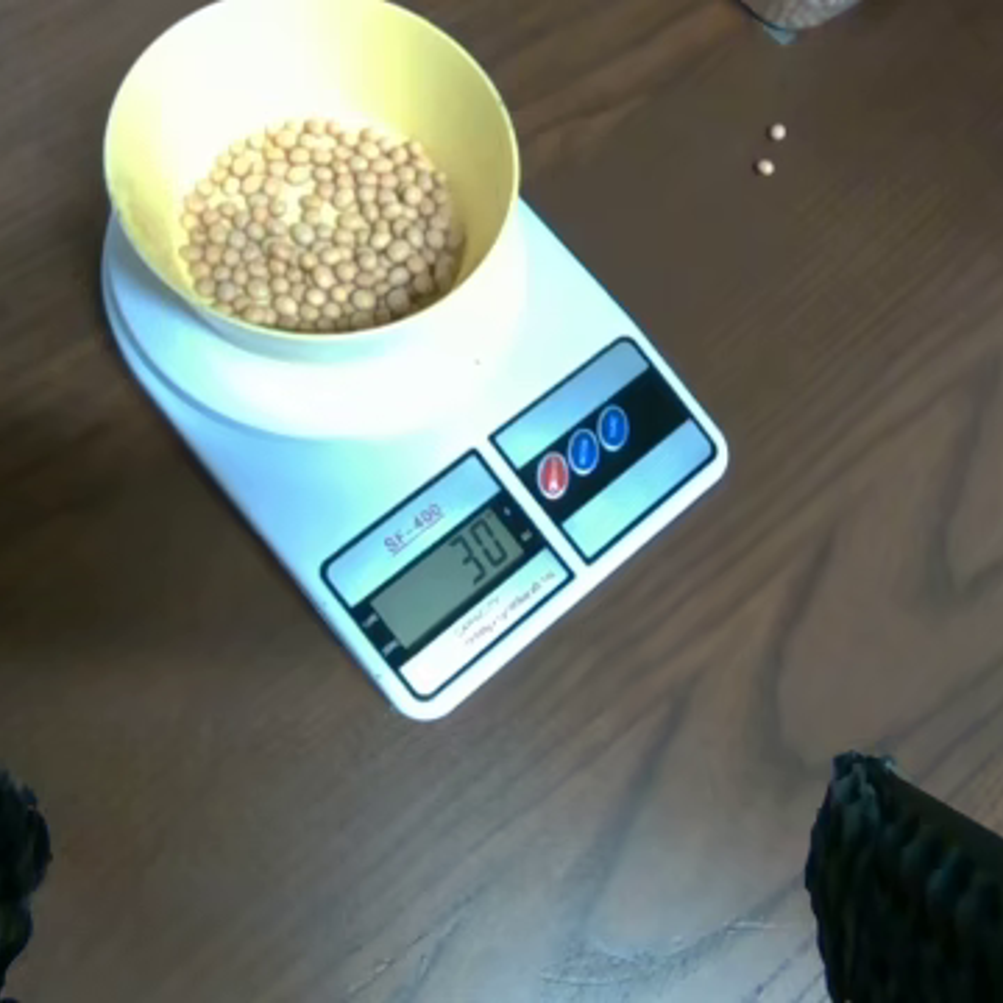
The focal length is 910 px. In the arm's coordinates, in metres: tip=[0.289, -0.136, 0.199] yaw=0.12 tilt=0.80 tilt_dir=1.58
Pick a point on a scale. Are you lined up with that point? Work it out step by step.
Scale: at (458, 477)
Spot straight below the gripper: (357, 818)
Gap right in the picture ≈ 0.028 m
Gap up in the picture ≈ 0.107 m
Picture right, in the arm's axes = (cos(yaw), sin(yaw)) = (cos(0.12), sin(0.12)) = (0.993, 0.120)
Picture up, in the arm's axes = (-sin(yaw), cos(yaw)) = (-0.120, 0.993)
Move = gap right × picture right + gap up × picture up = 0.028 × (0.993, 0.120) + 0.107 × (-0.120, 0.993) = (0.015, 0.110) m
Target = tip + move = (0.289, -0.136) + (0.015, 0.110) = (0.304, -0.026) m
Length of the move = √(0.015² + 0.110²) = 0.111 m
Lined up (within 0.02 m)? 0.111 ≥ 0.02, so no
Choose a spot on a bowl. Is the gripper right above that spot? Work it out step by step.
Bowl: at (310, 193)
Spot straight below the gripper: (357, 818)
Gap right in the picture ≈ -0.025 m
Gap up in the picture ≈ 0.193 m
Picture right, in the arm's axes = (cos(yaw), sin(yaw)) = (cos(0.12), sin(0.12)) = (0.993, 0.120)
Picture up, in the arm's axes = (-sin(yaw), cos(yaw)) = (-0.120, 0.993)
Move = gap right × picture right + gap up × picture up = -0.025 × (0.993, 0.120) + 0.193 × (-0.120, 0.993) = (-0.048, 0.189) m
Target = tip + move = (0.289, -0.136) + (-0.048, 0.189) = (0.241, 0.053) m
Length of the move = √((-0.048)² + 0.189²) = 0.195 m
Lined up (within 0.02 m)? 0.195 ≥ 0.02, so no
